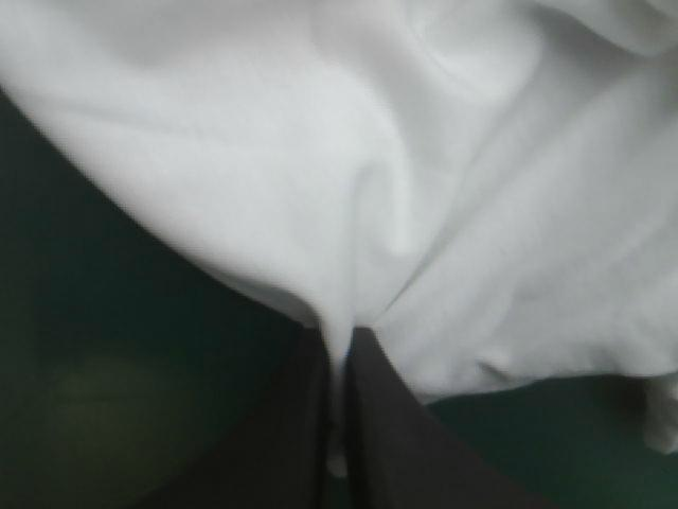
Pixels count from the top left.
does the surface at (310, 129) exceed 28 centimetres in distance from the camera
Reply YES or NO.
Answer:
NO
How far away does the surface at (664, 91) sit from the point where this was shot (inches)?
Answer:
5.2 inches
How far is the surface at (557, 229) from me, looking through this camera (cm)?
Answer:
13.2 centimetres
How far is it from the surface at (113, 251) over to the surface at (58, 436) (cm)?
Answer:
4.3 centimetres
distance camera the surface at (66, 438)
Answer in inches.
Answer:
4.6 inches
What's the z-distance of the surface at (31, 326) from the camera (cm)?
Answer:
11.2 centimetres
